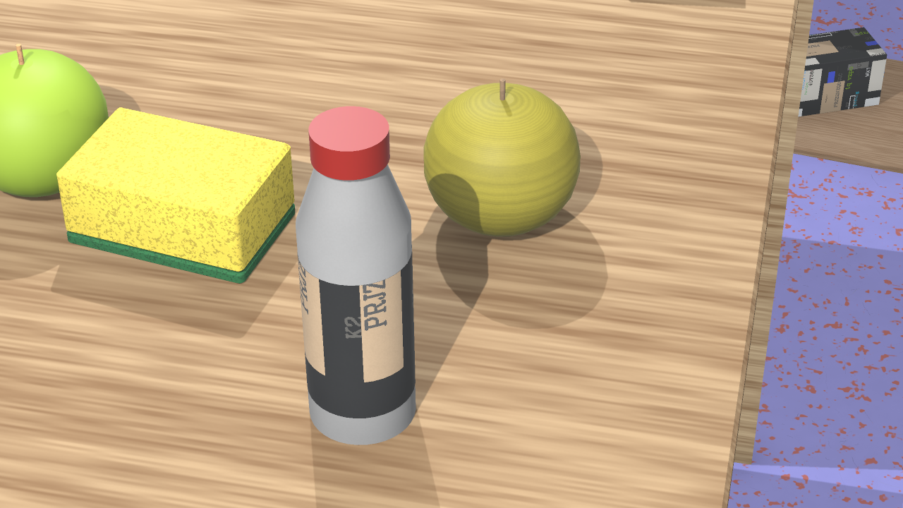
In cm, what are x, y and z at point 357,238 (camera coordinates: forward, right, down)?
(68.0, -3.5, -0.6)

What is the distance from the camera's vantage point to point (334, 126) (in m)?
0.674

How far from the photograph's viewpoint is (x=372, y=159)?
0.667 m

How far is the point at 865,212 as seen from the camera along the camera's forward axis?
2112 mm

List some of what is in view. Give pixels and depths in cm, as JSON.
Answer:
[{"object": "bottle", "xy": [356, 281], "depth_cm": 69.0}]

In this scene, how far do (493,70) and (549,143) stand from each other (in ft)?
0.529

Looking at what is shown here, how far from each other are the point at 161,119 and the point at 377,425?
210 millimetres

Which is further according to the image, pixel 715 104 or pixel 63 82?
pixel 715 104

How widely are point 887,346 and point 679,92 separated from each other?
3.448 feet

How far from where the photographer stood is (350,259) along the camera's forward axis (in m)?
0.683

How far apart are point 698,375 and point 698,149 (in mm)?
170

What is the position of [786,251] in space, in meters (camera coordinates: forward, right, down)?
(2.055, 0.380, -0.003)

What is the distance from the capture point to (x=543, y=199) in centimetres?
81.9

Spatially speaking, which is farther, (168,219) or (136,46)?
(136,46)

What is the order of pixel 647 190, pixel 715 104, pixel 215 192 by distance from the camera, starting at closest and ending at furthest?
pixel 215 192 < pixel 647 190 < pixel 715 104

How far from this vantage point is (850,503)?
1.745 metres

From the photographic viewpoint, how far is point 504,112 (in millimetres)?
816

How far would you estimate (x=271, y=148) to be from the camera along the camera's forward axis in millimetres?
840
